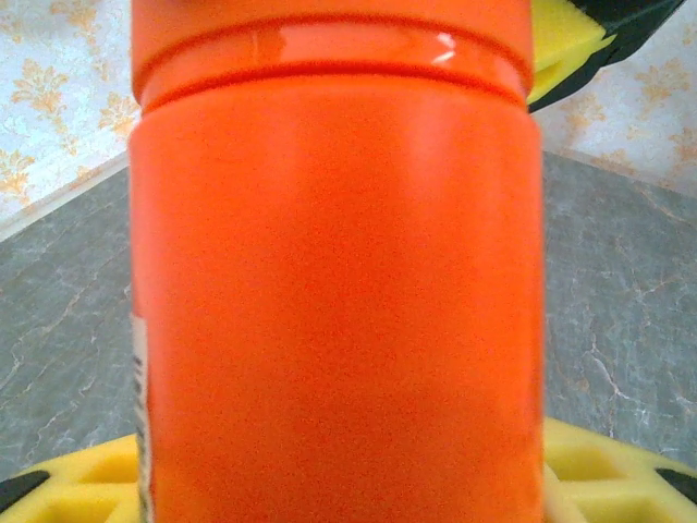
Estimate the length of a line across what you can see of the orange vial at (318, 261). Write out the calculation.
Real span ≈ 5.3 cm
Endpoints: (133, 261), (540, 261)
Span in the image = 540 - 133 = 407 px
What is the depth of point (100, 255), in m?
0.417
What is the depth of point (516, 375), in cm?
5.2
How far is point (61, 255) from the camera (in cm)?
41.4
